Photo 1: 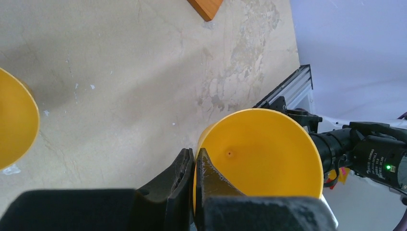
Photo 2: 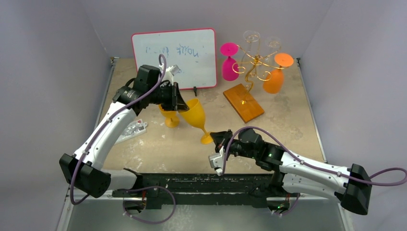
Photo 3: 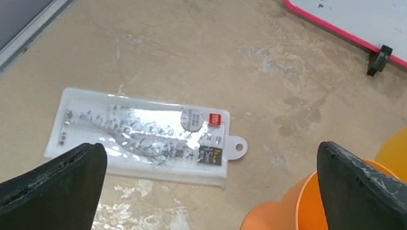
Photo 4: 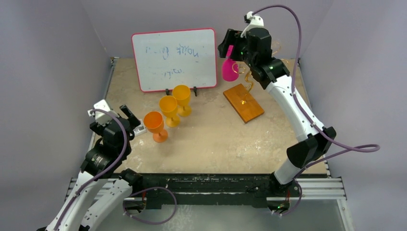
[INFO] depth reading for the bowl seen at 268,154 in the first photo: 6 inches.
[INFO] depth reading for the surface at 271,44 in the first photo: 24 inches.
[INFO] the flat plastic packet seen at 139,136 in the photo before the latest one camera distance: 16 inches.
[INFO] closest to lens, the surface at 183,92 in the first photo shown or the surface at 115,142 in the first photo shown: The surface at 115,142 in the first photo shown.
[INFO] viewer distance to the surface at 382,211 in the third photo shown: 3 inches.
